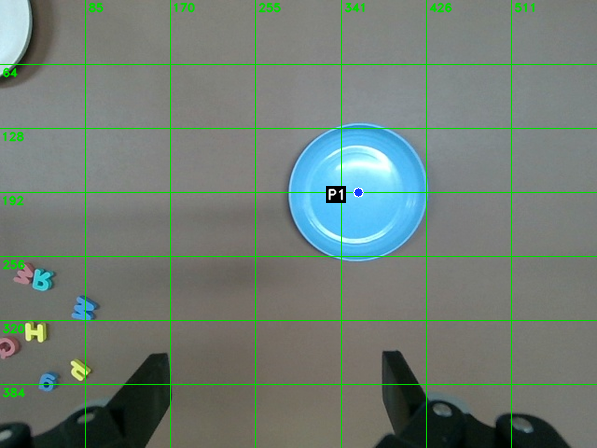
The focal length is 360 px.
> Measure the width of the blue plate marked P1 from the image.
Approximately 19.8 centimeters.
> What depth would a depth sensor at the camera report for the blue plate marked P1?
Somewhere near 53.3 centimeters.
